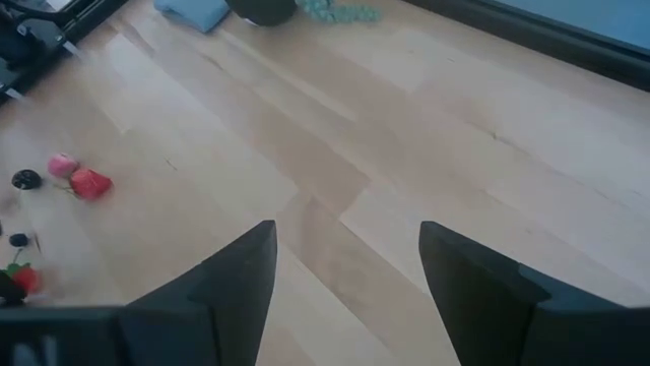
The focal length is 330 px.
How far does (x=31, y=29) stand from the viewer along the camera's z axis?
51.1cm

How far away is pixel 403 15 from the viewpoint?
1.216 feet

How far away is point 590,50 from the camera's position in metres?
0.280

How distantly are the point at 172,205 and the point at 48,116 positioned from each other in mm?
289

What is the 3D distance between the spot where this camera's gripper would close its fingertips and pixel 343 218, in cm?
18.2

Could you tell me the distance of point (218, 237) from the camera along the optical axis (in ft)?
1.027

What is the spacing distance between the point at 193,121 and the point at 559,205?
1.222 feet

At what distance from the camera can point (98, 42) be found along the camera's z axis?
0.512 meters

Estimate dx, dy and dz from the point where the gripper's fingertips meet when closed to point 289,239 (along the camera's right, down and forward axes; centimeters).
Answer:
(-4.2, 3.2, 18.6)

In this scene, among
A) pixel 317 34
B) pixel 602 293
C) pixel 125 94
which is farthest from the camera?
pixel 125 94

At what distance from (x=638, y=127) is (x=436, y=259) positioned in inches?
11.06

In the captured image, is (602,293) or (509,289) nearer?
(509,289)

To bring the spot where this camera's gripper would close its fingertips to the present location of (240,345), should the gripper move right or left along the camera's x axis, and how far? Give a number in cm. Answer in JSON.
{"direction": "left", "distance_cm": 2.9}

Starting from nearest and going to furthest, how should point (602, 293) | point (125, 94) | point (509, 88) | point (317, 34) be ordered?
point (602, 293) → point (509, 88) → point (317, 34) → point (125, 94)

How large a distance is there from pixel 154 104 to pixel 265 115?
0.533 feet

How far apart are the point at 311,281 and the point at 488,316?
0.712 ft

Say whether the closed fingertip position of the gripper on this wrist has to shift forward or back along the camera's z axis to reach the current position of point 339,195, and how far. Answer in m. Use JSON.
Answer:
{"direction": "forward", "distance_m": 0.192}

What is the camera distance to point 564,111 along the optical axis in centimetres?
27.9

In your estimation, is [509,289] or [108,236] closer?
[509,289]

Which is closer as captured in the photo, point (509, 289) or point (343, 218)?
point (509, 289)

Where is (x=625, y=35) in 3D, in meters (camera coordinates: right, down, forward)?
(0.261, -0.129, 0.283)

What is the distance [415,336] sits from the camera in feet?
0.782

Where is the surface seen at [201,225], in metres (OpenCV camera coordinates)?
(-0.121, 0.041, 0.324)

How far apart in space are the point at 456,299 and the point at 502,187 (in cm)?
21.7

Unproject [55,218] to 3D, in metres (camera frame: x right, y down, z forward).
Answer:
(-0.311, 0.040, 0.376)

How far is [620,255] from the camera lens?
0.227m

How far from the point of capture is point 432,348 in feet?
0.764
